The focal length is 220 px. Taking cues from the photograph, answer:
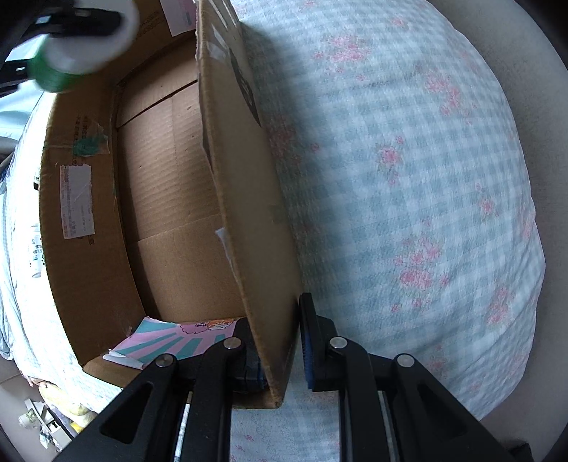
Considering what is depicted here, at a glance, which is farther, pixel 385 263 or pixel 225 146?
pixel 385 263

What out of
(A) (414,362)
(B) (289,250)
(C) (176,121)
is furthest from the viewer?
(C) (176,121)

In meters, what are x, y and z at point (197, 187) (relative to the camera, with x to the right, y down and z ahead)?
(-0.069, -0.036, 0.169)

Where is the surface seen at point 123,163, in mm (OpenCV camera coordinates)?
(-160, -71, 176)

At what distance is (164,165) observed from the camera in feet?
0.548

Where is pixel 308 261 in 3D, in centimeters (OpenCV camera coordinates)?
(1.8, 2.2, 16.3)

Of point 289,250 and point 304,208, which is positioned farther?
point 304,208

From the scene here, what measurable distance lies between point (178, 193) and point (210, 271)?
0.070 meters

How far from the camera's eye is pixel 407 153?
0.479ft

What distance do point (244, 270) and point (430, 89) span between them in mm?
210

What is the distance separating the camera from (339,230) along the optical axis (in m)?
0.158

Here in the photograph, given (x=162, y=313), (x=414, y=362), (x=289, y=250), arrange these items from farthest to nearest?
(x=162, y=313)
(x=289, y=250)
(x=414, y=362)

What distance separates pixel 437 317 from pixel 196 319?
0.208 metres

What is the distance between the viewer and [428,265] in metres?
0.147

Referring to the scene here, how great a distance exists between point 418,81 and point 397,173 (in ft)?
0.315

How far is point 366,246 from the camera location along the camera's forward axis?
15.5 cm

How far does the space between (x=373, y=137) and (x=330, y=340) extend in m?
0.143

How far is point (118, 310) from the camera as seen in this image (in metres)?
0.157

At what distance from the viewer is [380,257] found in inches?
6.06

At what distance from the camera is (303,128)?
159 mm

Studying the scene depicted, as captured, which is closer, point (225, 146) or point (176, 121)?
point (225, 146)

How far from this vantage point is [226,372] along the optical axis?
0.203 feet

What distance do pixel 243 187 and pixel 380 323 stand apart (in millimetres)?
147
